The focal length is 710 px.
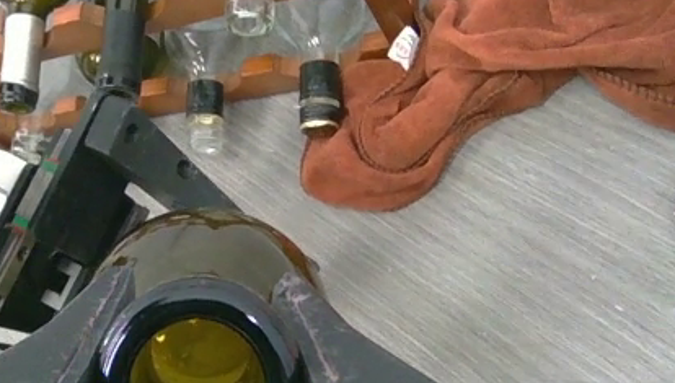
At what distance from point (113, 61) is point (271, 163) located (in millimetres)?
158

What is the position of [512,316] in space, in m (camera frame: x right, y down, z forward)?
(0.104, 0.076, 0.452)

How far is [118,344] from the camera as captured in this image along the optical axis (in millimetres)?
103

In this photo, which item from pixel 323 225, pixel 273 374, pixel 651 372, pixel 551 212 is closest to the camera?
pixel 273 374

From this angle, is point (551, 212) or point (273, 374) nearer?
point (273, 374)

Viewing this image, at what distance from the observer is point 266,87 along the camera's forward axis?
55.5 centimetres

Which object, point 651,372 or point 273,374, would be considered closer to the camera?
point 273,374

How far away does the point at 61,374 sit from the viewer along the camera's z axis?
3.30 inches

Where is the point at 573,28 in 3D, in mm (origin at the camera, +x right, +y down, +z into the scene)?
(139, -98, 454)

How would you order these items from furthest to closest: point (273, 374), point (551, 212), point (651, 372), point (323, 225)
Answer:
point (323, 225)
point (551, 212)
point (651, 372)
point (273, 374)

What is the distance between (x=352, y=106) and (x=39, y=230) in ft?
0.99

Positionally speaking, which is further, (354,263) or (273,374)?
(354,263)

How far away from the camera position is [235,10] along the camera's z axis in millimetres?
417

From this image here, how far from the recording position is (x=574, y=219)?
460mm

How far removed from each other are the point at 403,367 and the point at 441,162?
1.305 ft

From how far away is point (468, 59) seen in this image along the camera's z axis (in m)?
0.47

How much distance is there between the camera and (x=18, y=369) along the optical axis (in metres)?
0.08

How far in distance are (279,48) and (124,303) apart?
0.45 meters

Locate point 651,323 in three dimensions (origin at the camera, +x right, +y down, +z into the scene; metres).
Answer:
(0.172, 0.074, 0.427)

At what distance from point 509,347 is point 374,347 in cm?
36.7

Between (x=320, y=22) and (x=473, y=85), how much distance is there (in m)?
0.12

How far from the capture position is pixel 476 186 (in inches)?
19.19

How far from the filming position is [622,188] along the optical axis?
0.46 meters
